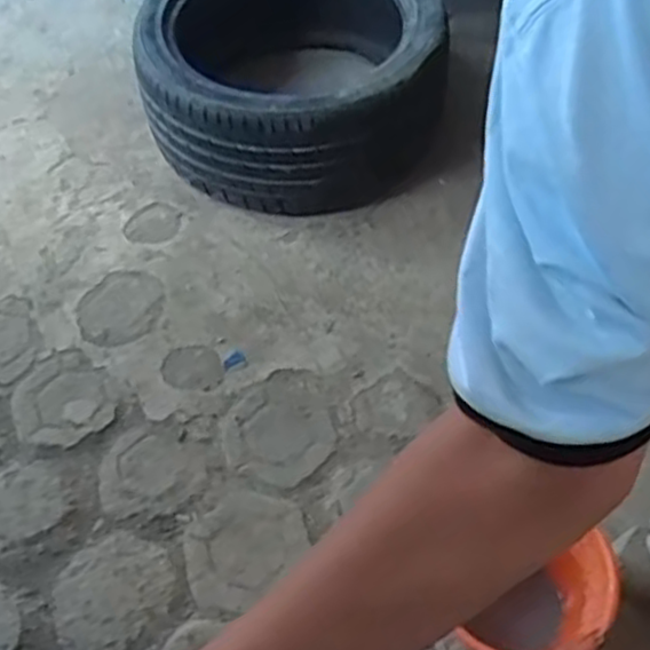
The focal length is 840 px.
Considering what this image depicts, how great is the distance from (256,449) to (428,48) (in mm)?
806

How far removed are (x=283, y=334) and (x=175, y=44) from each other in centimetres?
63.8

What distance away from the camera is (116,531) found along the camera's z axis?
1.285m

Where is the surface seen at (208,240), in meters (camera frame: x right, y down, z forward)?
(-0.225, -0.163, 1.625)

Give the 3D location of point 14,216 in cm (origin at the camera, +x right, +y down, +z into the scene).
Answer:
(-62.3, -21.7, 168.1)

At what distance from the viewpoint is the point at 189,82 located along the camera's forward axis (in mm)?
1564

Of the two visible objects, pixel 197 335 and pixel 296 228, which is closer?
pixel 197 335

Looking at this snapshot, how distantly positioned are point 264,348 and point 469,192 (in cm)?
53.7

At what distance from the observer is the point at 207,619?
1.215m

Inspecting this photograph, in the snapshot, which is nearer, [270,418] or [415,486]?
[415,486]

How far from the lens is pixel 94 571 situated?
4.098 ft

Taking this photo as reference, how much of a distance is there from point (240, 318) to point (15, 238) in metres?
0.490

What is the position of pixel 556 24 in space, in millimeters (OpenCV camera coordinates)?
(79, -103, 286)

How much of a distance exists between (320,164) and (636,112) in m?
1.308

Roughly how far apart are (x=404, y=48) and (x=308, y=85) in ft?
1.525

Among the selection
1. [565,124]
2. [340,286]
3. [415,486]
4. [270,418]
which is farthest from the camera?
[340,286]

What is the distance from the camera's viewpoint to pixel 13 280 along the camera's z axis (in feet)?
5.183

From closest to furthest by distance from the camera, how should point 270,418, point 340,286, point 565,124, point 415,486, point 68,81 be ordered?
point 565,124 < point 415,486 < point 270,418 < point 340,286 < point 68,81

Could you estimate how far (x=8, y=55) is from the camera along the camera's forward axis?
2042 millimetres

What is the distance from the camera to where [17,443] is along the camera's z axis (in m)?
1.372

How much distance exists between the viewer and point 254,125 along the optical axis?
1480 mm

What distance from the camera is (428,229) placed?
163.6cm
